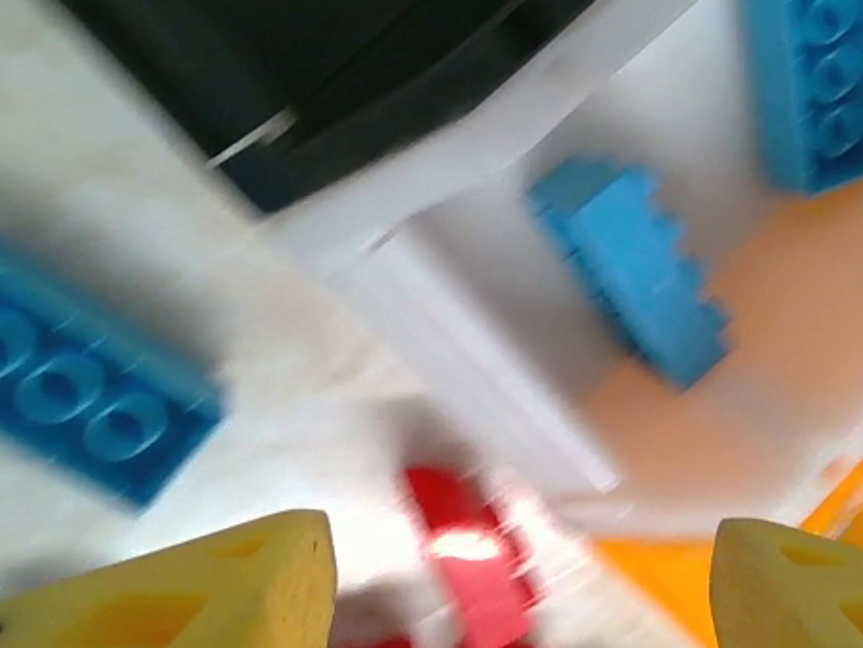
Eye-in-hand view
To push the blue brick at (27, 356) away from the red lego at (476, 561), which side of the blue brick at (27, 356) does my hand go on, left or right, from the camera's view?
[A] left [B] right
B
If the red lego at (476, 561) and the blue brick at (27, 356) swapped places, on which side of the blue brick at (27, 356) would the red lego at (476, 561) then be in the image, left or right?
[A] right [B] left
B
